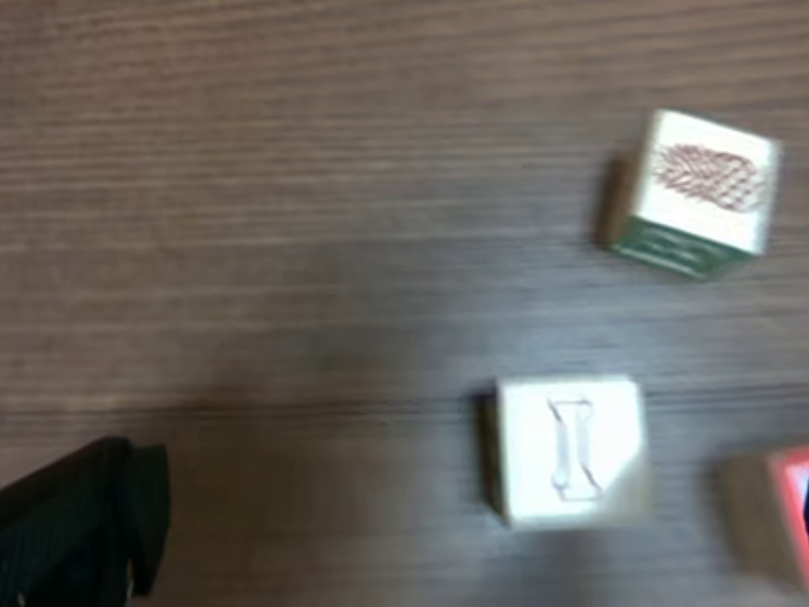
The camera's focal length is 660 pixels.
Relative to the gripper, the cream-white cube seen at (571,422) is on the right.
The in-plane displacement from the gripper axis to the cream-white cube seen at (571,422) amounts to 2.5 centimetres to the right and 2.4 centimetres down.
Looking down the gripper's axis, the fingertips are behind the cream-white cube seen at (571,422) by 3.9 centimetres.
